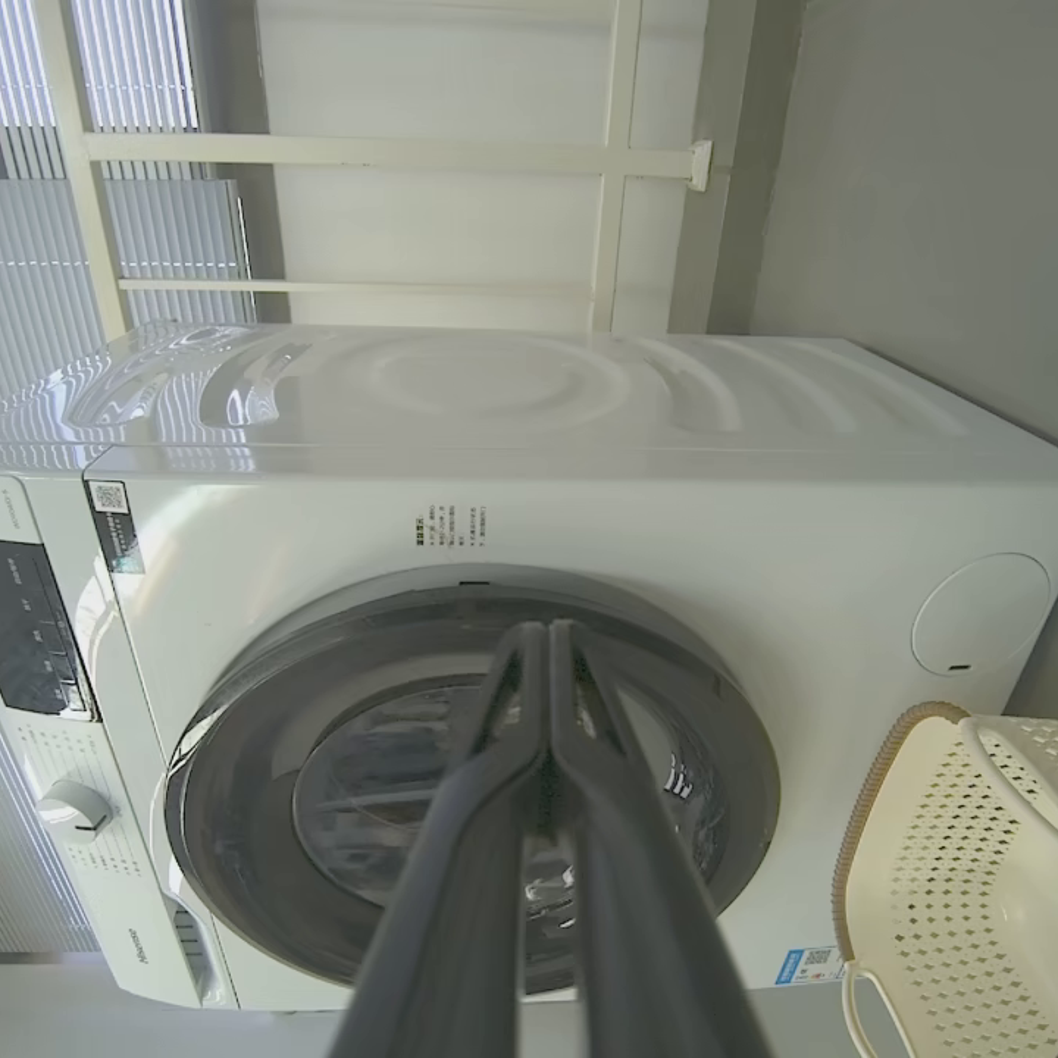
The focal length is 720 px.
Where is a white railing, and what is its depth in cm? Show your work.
Position in the image: (614, 159)
Opposite edges: (66, 169), (709, 169)
Size in pixels = 709 - 66 = 643 px
Physical size ≈ 87.7 cm
Distance = focal length × physical size / size in pixels = 720 × 87.7 / 643 = 98.2 cm
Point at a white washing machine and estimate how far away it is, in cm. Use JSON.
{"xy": [254, 523], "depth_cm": 41.5}
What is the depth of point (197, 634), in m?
0.442
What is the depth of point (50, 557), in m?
0.417
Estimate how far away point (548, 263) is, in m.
1.139
